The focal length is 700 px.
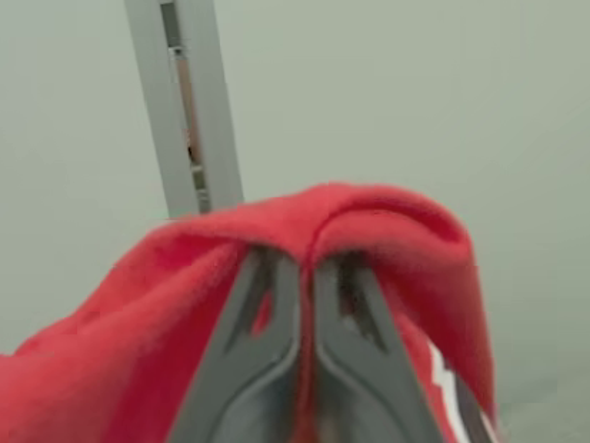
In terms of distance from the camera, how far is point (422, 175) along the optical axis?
81.1 centimetres

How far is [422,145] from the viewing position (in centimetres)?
81.0

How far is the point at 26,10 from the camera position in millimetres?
584

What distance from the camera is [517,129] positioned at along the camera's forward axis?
0.87m

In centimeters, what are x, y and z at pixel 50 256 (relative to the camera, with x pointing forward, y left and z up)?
(65.6, 23.2, -3.2)

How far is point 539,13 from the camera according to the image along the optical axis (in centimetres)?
83.2

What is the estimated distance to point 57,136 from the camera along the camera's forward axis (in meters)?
0.63

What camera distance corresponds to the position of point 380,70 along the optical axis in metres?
0.76

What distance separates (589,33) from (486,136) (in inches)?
7.65

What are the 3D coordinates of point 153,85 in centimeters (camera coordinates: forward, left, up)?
(65.3, 13.3, 13.0)

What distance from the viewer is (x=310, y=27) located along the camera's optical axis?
2.324 ft

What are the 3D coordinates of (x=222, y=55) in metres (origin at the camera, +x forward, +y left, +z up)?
(0.677, 0.071, 0.164)

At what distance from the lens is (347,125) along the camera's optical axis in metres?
0.76
